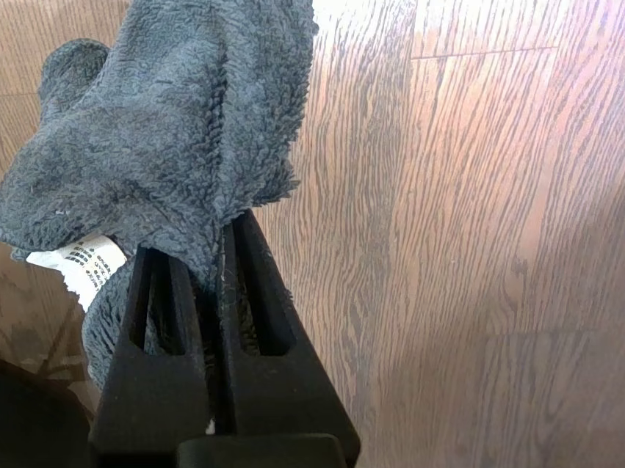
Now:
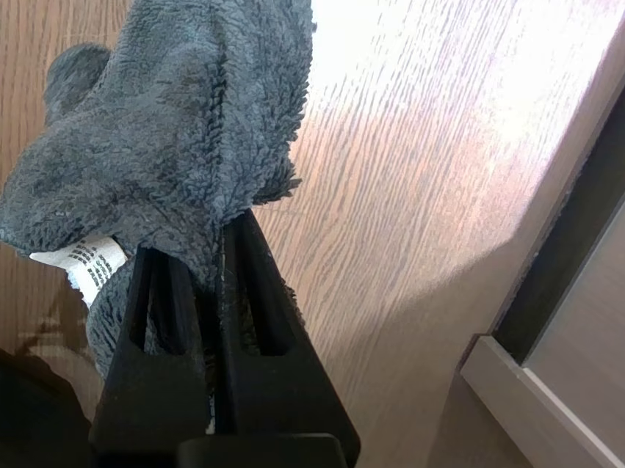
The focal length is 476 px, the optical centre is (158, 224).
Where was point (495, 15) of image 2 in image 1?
out of view
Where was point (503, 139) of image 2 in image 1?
out of view
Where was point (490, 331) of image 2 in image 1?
out of view
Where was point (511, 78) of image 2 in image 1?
out of view
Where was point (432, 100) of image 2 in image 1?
out of view
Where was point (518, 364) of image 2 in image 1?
out of view
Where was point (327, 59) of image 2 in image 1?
out of view
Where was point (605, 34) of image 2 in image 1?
out of view
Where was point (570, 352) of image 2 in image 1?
out of view
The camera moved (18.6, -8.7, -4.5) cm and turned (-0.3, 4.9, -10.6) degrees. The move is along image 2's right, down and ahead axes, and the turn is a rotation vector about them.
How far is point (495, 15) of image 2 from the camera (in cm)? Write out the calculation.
Match in image 1: out of view, so can't triangulate
Estimated depth ≈ 37.6 cm
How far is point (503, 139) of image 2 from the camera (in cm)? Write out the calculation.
Match in image 1: out of view, so can't triangulate
Estimated depth ≈ 41.8 cm
